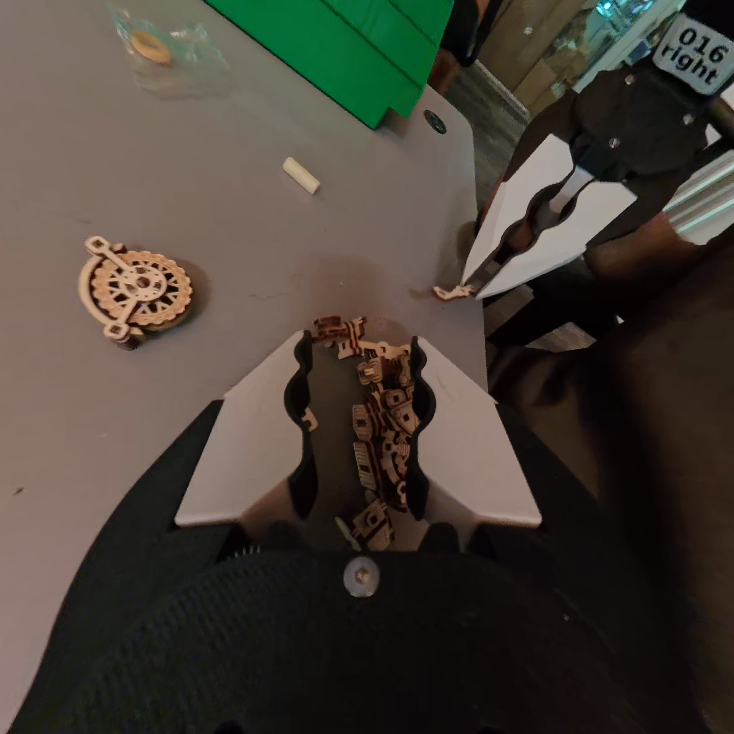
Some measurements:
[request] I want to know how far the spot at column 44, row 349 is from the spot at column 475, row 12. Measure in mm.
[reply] 2253 mm.
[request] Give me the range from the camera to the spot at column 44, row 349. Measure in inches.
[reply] 4.6 in.
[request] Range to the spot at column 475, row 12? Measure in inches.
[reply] 57.8 in.
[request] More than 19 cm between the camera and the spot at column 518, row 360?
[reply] Yes.
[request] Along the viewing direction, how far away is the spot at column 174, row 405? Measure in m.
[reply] 0.132 m.
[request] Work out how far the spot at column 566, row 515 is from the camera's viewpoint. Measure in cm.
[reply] 6.3 cm.
